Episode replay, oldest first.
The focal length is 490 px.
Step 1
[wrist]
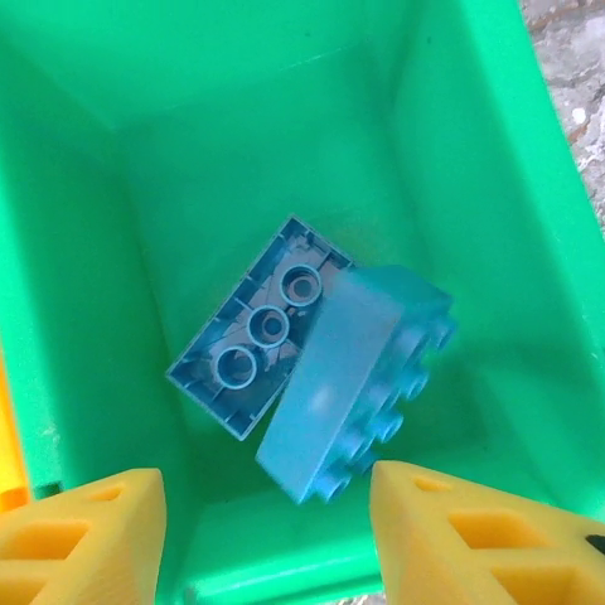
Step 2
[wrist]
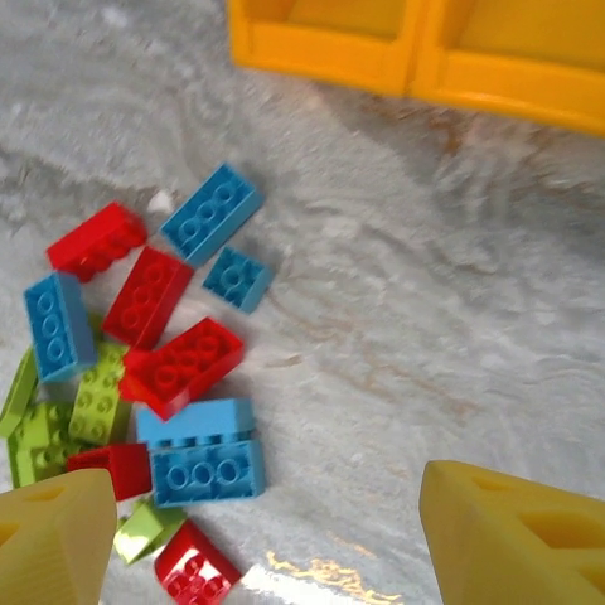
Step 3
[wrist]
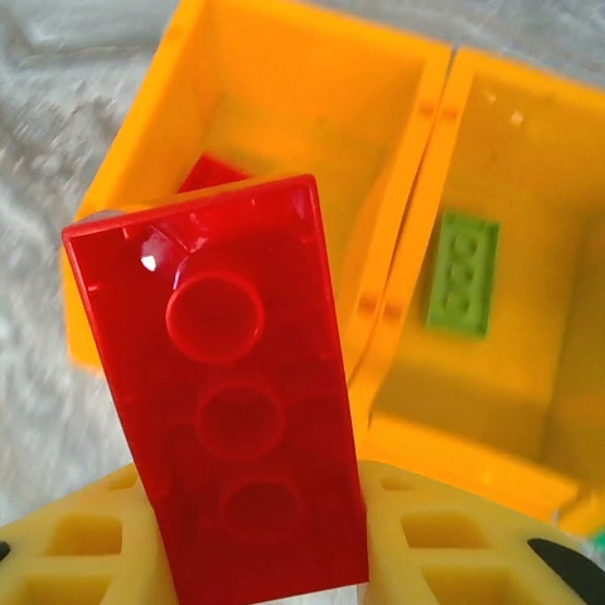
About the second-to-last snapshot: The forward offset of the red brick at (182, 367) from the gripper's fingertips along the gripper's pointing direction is 17.3 centimeters.
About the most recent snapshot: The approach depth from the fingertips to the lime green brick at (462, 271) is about 17.0 centimeters.
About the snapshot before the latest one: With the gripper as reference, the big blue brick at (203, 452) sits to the left.
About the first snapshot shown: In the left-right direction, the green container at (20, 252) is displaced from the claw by 5.2 centimeters left.
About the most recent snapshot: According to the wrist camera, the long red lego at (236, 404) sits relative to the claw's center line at 3.2 centimeters up.
